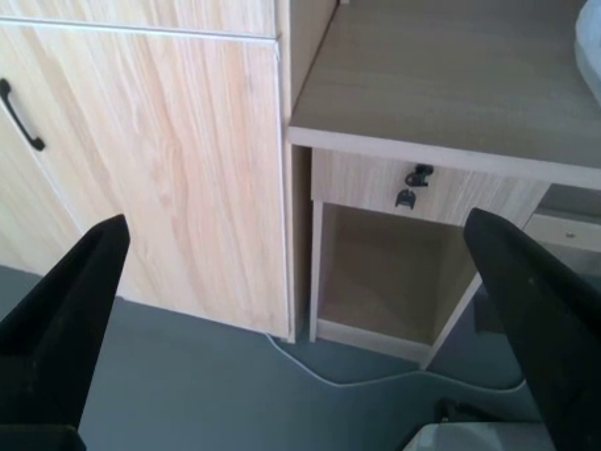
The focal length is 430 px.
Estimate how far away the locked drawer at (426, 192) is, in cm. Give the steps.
Physical size: about 28.4 cm
Edge pixels: (313, 174), (533, 209)
Size in pixels = sqrt((533 - 313)^2 + (209 - 174)^2) = 223 px
Distance = focal length * physical size / size in pixels = 430 * 28.4 / 223 = 54.8 cm
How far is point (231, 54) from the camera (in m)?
0.482
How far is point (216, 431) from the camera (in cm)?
99.8
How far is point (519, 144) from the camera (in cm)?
49.4
